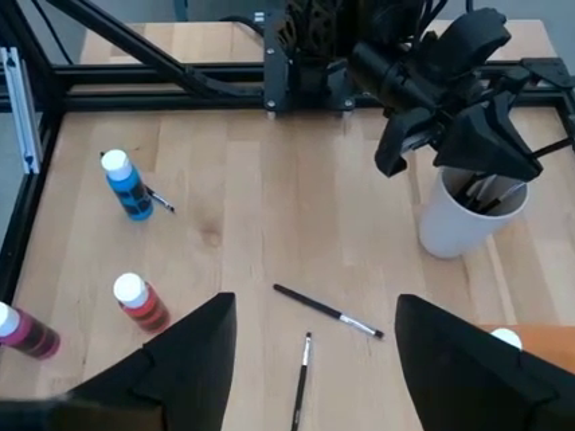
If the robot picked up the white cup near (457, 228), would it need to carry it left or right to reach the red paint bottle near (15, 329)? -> left
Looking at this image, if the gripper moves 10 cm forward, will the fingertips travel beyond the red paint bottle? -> no
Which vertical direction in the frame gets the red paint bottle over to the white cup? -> up
